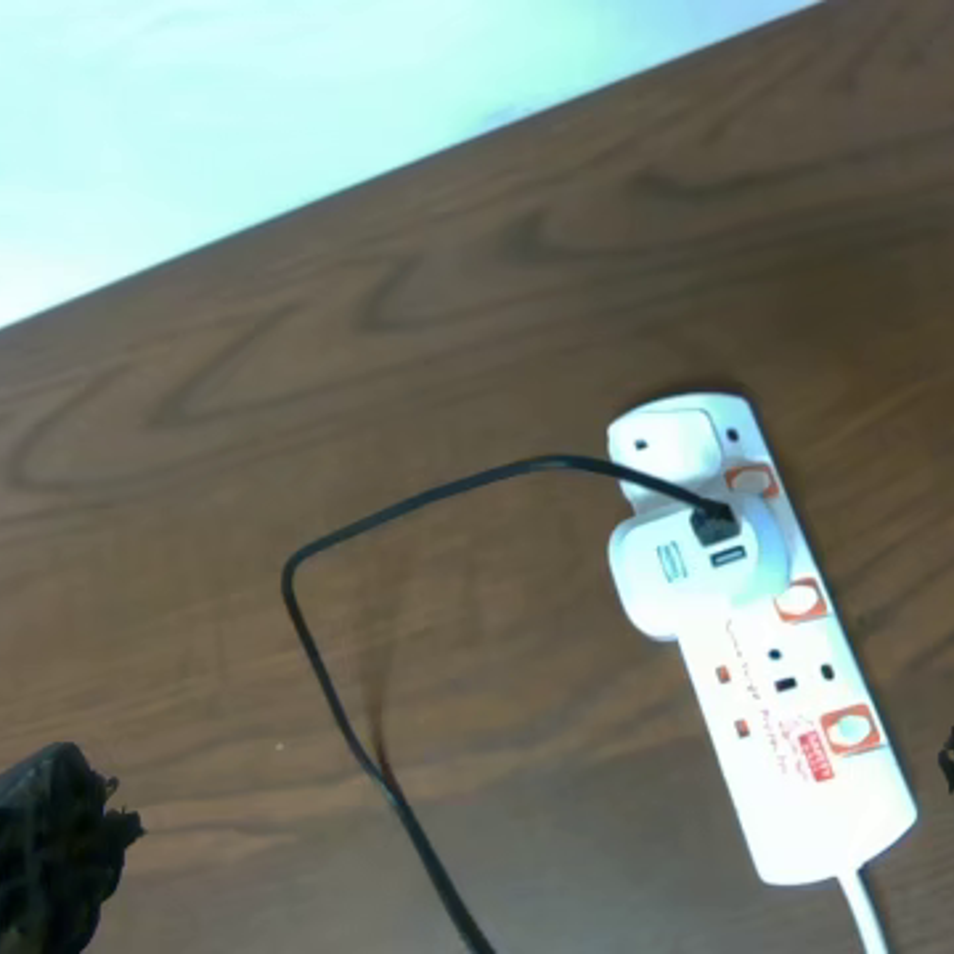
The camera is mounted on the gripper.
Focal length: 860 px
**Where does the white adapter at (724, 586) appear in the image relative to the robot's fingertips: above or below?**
above

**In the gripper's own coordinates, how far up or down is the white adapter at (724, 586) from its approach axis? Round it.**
4 inches down

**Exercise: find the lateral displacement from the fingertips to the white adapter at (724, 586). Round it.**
3 inches right

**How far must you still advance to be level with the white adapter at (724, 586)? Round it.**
8 inches

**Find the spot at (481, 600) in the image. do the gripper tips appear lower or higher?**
lower

